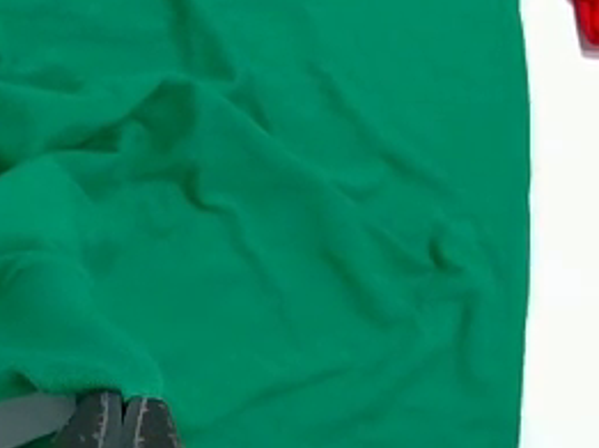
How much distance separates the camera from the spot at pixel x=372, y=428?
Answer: 0.506 m
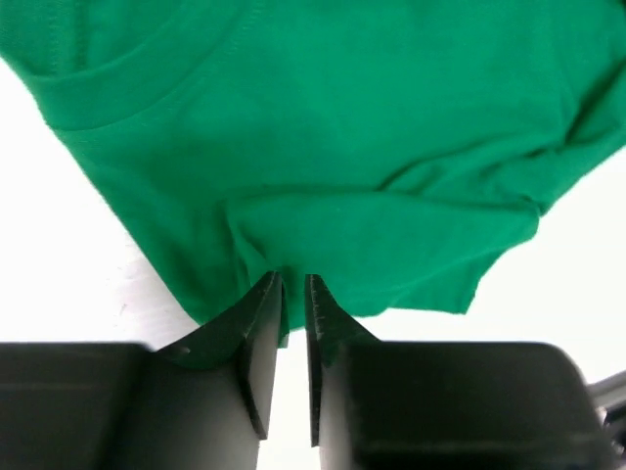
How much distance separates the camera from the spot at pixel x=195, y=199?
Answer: 0.161 m
